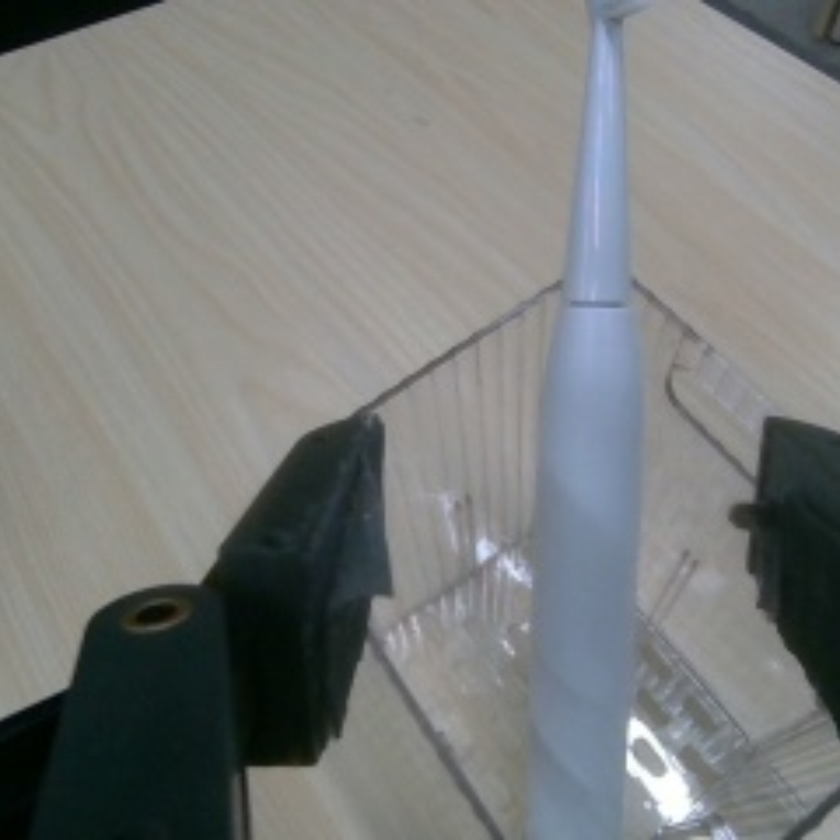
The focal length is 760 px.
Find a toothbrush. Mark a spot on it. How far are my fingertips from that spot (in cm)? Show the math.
Where the fingertips would meet: pixel (559, 464), depth ≈ 11.2 cm
Toothbrush: pixel (586, 533), depth ≈ 15.9 cm
Ahead = object depth − fingertip depth = 15.9 − 11.2 = 4.7 cm
Right of the fingertips ≈ 0.9 cm
Down from the fingertips ≈ 1.7 cm
Straight-line distance = √(ahead² + right² + down²) = √(4.7² + 0.9² + 1.7²) = 5.1 cm
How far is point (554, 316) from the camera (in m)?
0.17
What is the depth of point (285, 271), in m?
0.33
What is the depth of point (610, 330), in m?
0.16
